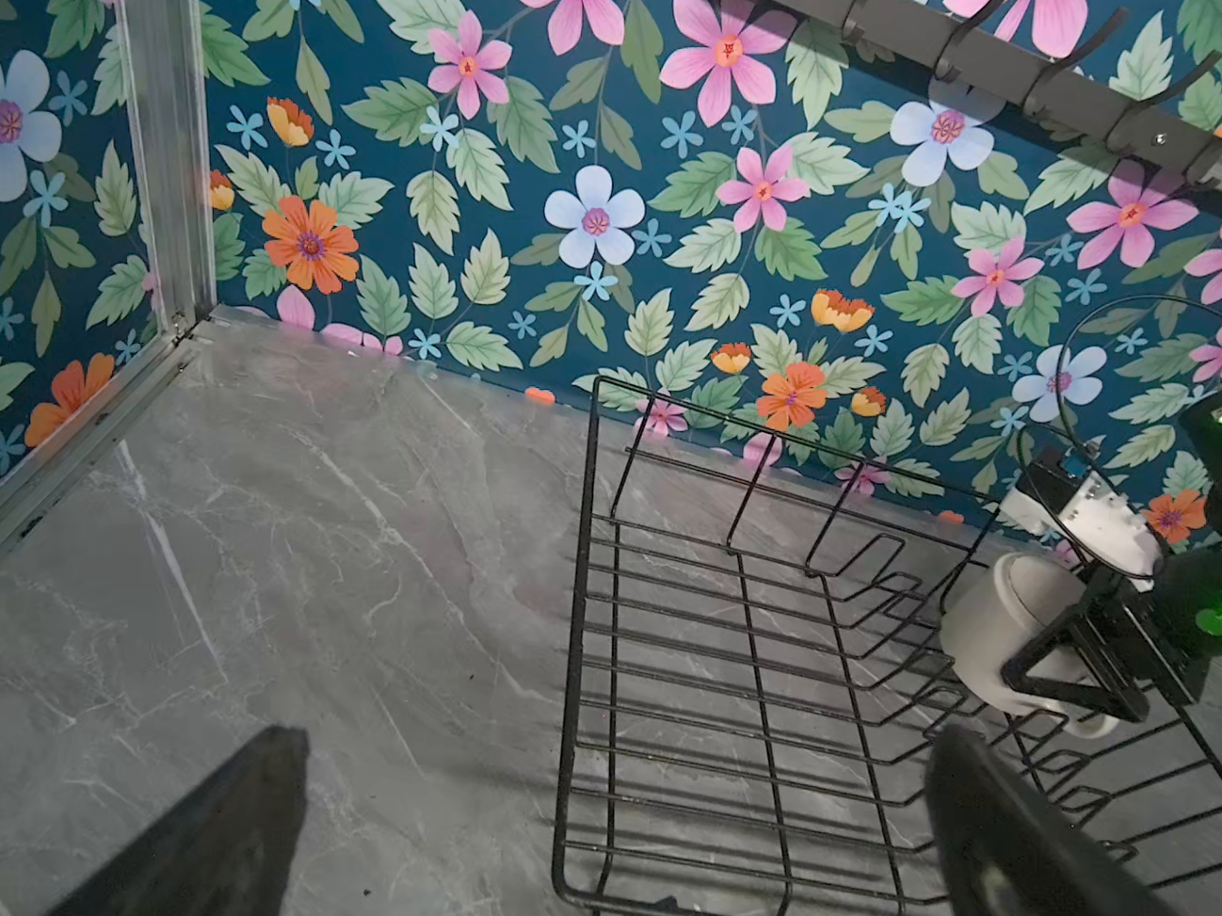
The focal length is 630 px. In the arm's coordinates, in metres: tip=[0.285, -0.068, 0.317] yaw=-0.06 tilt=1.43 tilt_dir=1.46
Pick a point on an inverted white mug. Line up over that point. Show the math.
Inverted white mug: pixel (985, 632)
Spot straight below the gripper: below the image
Gap right in the image ≈ 0.324 m
Gap up in the image ≈ 0.212 m
Image right, in the arm's axes = (cos(yaw), sin(yaw)) = (cos(-0.06), sin(-0.06)) = (0.998, -0.060)
Image up, in the arm's axes = (-sin(yaw), cos(yaw)) = (0.060, 0.998)
Move = gap right * image right + gap up * image up = 0.324 * (0.998, -0.060) + 0.212 * (0.060, 0.998) = (0.336, 0.192) m
Target = tip + move = (0.285, -0.068) + (0.336, 0.192) = (0.621, 0.124) m
Length of the move = sqrt(0.336^2 + 0.192^2) = 0.387 m
Lined up to begin with (within 0.02 m)? 0.387 >= 0.02, so no
